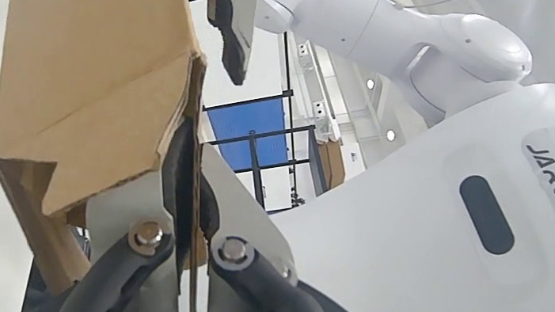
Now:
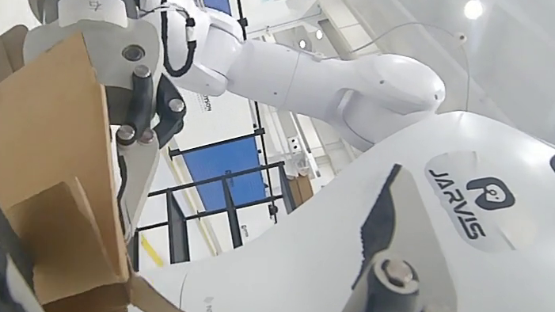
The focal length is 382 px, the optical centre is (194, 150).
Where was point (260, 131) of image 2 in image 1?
[288, 92]
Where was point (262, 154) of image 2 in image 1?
[288, 117]
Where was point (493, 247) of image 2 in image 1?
out of view
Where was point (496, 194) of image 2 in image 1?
out of view
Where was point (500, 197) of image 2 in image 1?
out of view
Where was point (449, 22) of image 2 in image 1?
out of view
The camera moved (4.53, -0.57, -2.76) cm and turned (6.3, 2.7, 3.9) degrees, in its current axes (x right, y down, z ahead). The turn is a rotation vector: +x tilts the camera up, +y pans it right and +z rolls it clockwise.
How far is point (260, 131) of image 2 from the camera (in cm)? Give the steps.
Same point in image 1: (288, 92)
Lens distortion: small
With the camera's turn undone = (288, 92) rotated by (-6.3, -2.7, -3.9) degrees = (266, 129)
Shift in x = 266 - 260 = 6 px, too small to triangulate
Estimated depth ≈ 403.7 cm
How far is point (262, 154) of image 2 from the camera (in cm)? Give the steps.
Same point in image 1: (288, 117)
Lens distortion: small
With the camera's turn undone = (288, 117) rotated by (-6.3, -2.7, -3.9) degrees = (268, 154)
Shift in x = 268 - 262 = 6 px, too small to triangulate
Estimated depth ≈ 420.1 cm
